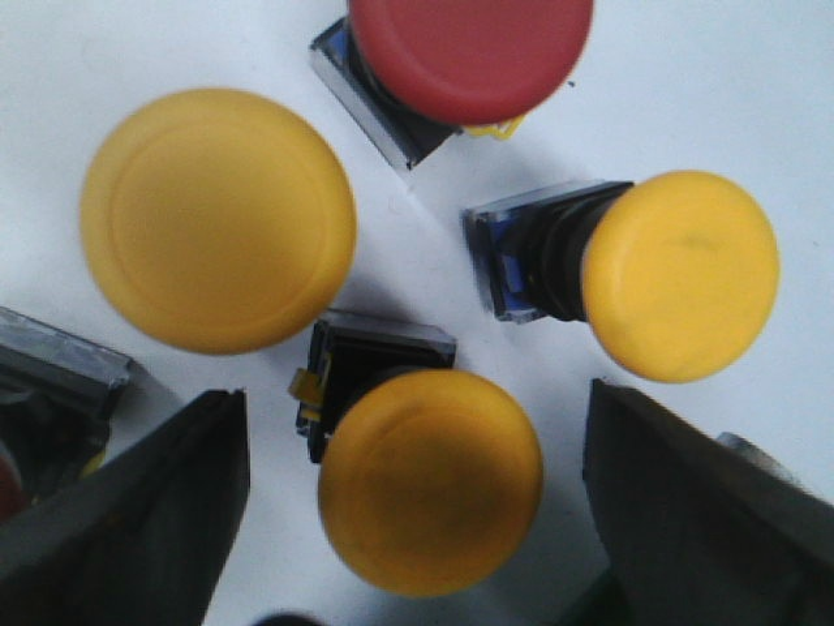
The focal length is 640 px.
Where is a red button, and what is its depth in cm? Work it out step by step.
Location: (467, 61)
Edges: (368, 62), (575, 62)
Size in the image = 575 - 368 = 207 px
True size: about 3.3 cm
Distance = focal length * true size / size in the image = 640 * 3.3 / 207 = 10.2 cm
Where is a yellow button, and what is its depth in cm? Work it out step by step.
Location: (218, 215)
Edges: (81, 221), (355, 221)
Size in the image = 355 - 81 = 274 px
True size: about 3.7 cm
Distance = focal length * true size / size in the image = 640 * 3.7 / 274 = 8.6 cm
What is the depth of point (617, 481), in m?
0.11
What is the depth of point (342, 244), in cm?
9.6
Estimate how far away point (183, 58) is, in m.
0.16
